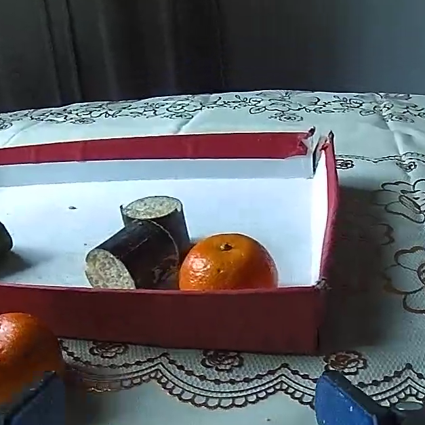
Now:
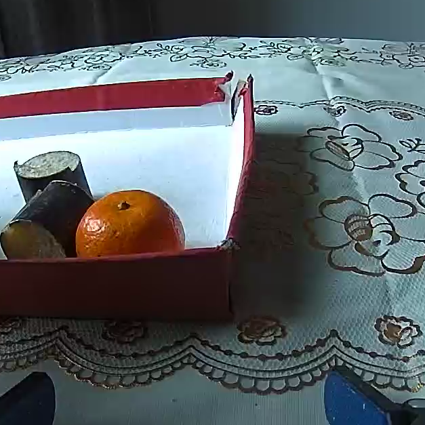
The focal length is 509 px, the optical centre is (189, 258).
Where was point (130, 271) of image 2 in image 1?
[233, 305]
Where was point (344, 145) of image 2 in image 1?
[416, 199]
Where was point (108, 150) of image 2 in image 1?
[198, 196]
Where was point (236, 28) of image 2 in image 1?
[305, 72]
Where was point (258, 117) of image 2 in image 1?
[338, 171]
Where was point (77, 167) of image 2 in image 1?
[176, 210]
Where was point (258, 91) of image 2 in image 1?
[336, 146]
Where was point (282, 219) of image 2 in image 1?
[361, 265]
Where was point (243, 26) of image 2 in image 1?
[312, 78]
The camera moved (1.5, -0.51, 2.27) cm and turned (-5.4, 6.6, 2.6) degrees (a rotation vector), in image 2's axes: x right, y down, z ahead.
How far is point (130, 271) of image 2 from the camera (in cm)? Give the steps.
Match in image 1: (233, 305)
Lens distortion: small
Corrected for the turn = (233, 305) rotated by (5.4, -6.6, -2.6) degrees = (175, 256)
Disparity in x = 175 - 130 = 45 px
Pixels from centre = 175 - 189 = -14 px
Depth = (focal length * move right - pixels from centre * move ahead) / disparity = (509 * 1.5 - (-14) * 2.27) / 45 = (763.5 - (-31.78)) / 45 = 795.28 / 45 = 17.7 cm
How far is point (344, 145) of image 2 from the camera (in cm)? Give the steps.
Match in image 1: (416, 199)
Lens distortion: too large to triangulate
Estimated depth ≈ 30.8 cm
